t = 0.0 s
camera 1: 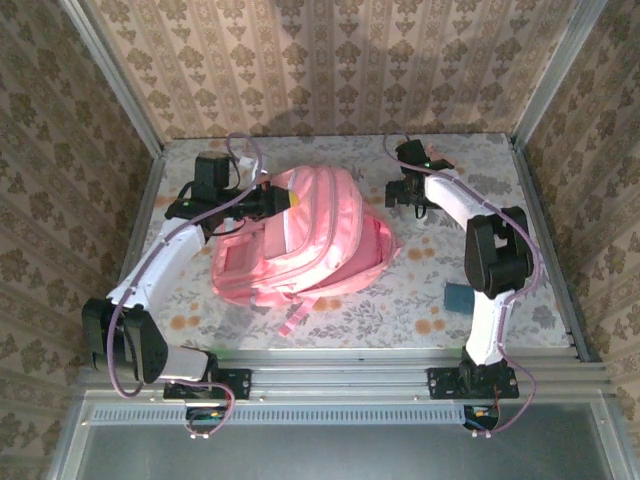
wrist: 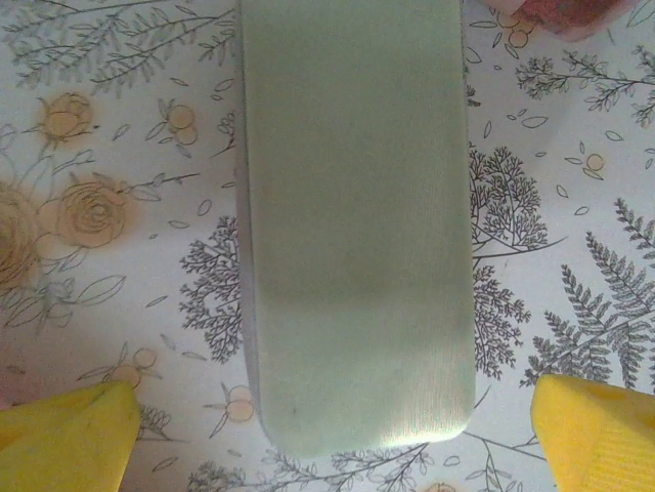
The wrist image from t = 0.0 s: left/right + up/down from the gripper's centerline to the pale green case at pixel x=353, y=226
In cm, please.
0.6 centimeters to the right, 2.7 centimeters up

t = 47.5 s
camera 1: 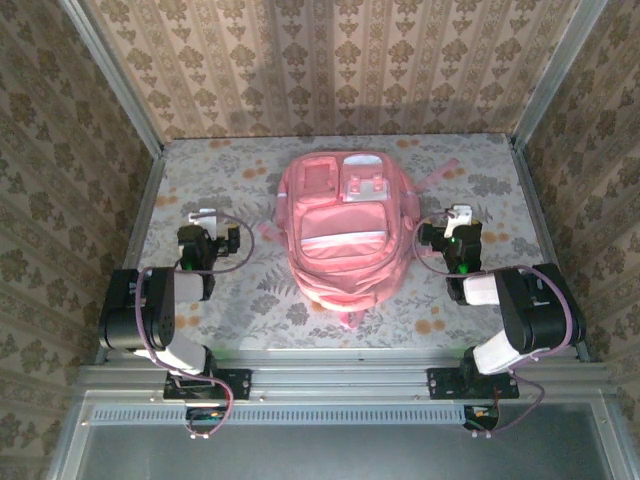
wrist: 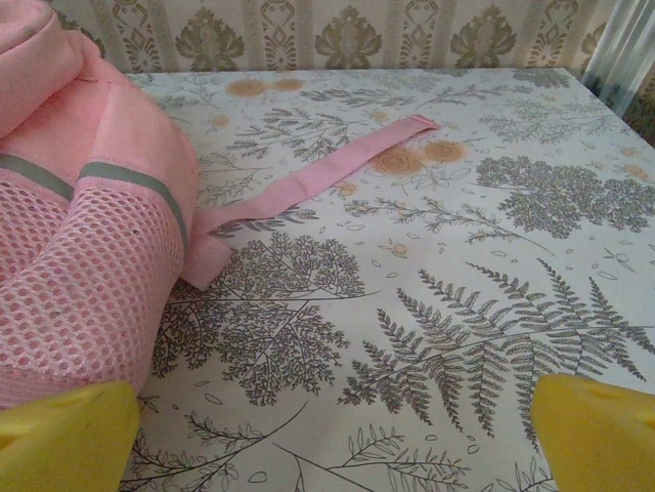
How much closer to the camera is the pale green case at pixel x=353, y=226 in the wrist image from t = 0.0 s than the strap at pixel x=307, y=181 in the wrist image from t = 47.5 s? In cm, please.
16.5 centimeters

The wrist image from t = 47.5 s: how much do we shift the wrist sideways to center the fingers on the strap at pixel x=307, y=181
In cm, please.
1.6 centimeters to the left

